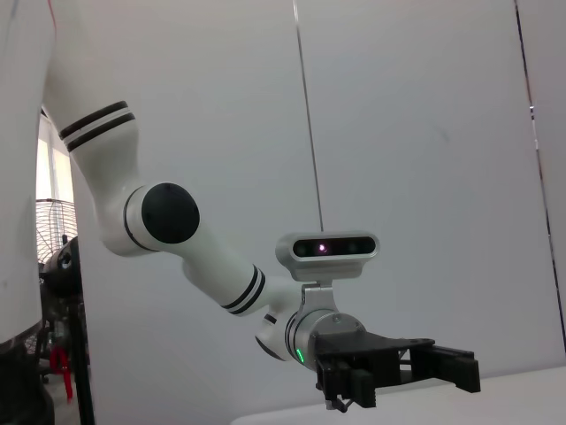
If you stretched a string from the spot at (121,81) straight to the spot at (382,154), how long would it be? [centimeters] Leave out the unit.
43.8

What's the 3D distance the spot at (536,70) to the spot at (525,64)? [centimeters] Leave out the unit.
2.1

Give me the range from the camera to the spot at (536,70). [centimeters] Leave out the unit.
87.2

